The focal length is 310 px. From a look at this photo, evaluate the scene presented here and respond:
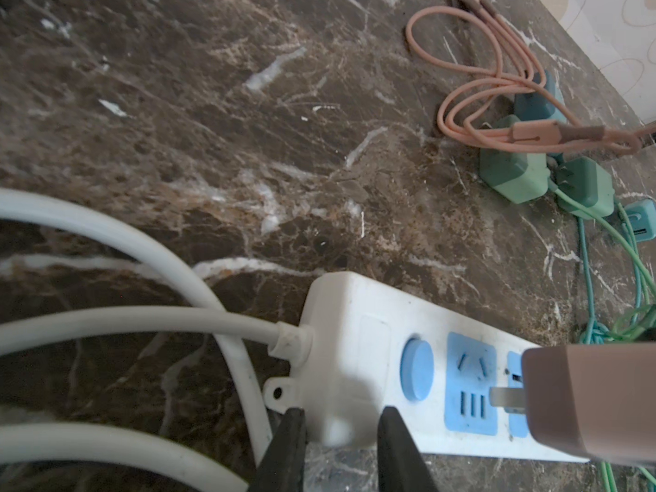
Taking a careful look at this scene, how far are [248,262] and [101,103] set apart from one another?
0.220 feet

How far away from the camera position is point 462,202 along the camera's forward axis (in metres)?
0.198

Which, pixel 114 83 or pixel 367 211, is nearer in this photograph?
pixel 114 83

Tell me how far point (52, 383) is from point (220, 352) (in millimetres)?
42

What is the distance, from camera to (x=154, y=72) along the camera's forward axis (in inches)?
4.52

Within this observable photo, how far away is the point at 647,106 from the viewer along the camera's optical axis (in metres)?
0.574

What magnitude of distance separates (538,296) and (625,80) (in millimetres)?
567

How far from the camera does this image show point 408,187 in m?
0.174

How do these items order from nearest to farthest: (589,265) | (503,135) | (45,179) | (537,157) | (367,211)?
1. (45,179)
2. (367,211)
3. (503,135)
4. (537,157)
5. (589,265)

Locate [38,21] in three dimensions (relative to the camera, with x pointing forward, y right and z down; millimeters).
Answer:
(100, -89, -64)

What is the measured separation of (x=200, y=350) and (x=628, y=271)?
0.457 meters

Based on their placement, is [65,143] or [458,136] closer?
[65,143]

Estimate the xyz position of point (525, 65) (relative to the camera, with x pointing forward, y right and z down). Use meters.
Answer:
(0.272, 0.177, -0.151)

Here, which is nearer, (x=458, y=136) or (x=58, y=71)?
(x=58, y=71)

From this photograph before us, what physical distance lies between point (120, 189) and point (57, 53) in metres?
0.043

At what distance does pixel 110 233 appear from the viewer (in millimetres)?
89

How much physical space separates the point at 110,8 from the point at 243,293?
10.3cm

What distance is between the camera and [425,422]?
108 mm

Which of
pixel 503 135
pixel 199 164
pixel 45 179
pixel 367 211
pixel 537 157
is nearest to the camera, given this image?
pixel 45 179

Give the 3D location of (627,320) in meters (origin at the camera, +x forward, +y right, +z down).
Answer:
(0.302, 0.304, 0.071)

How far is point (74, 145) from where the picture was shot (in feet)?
0.321

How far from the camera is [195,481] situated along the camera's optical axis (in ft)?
0.281

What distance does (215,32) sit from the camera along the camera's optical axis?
0.131 metres
